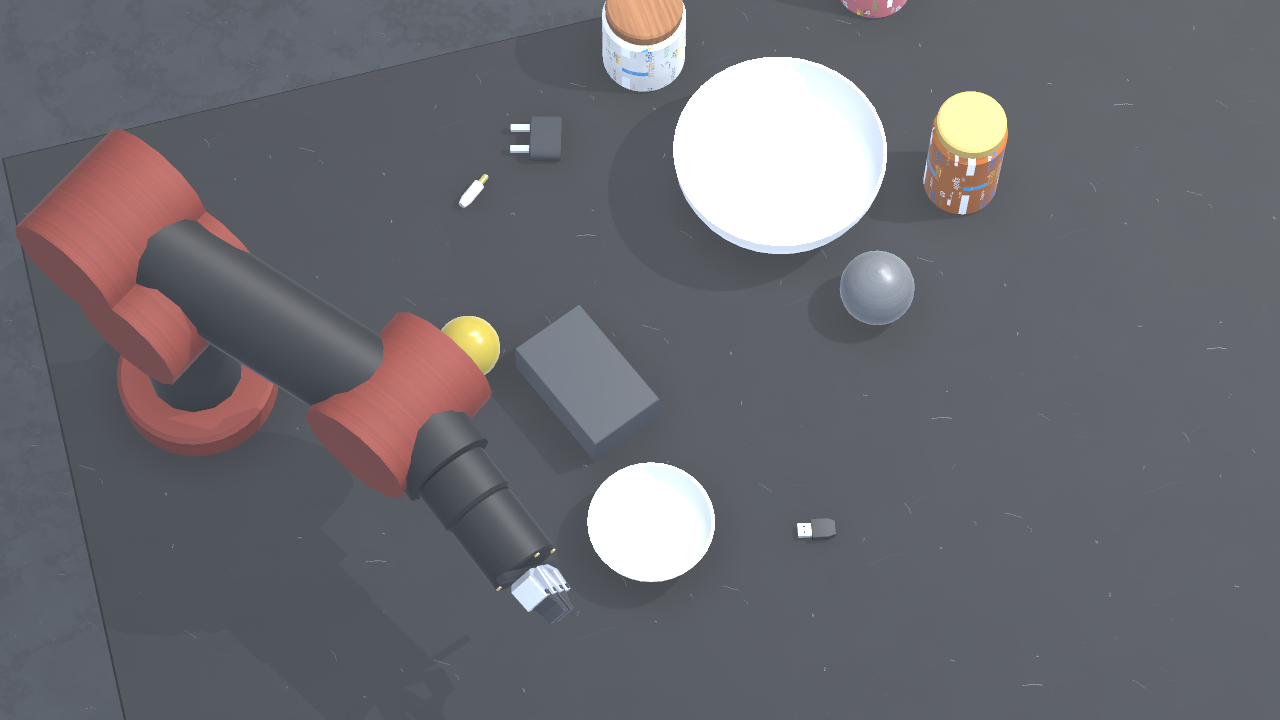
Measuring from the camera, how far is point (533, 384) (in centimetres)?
288.7

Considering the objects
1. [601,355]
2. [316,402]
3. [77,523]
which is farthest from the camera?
[77,523]

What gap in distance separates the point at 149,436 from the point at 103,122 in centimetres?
105.4

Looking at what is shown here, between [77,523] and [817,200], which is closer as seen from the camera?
[817,200]

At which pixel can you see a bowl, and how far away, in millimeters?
[651, 522], 2838 millimeters

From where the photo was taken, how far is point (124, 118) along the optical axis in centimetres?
383.1

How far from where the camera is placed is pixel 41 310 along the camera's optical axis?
9.601ft

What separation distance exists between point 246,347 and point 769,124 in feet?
1.918

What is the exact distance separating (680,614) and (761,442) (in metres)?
0.177

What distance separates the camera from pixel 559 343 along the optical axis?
2869 millimetres

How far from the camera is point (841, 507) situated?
2.849 meters

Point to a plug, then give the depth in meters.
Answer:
(472,191), 2.965 meters

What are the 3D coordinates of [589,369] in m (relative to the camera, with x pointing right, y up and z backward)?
(-0.045, -0.008, -2.859)

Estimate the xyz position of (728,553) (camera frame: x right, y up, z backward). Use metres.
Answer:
(0.077, -0.169, -2.831)

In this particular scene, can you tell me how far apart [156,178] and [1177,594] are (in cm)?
94.5

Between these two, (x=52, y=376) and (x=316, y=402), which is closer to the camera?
(x=316, y=402)

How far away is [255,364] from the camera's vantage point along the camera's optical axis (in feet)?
8.808

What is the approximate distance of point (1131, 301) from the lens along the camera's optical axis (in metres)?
2.932

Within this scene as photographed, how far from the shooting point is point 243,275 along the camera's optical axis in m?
2.667
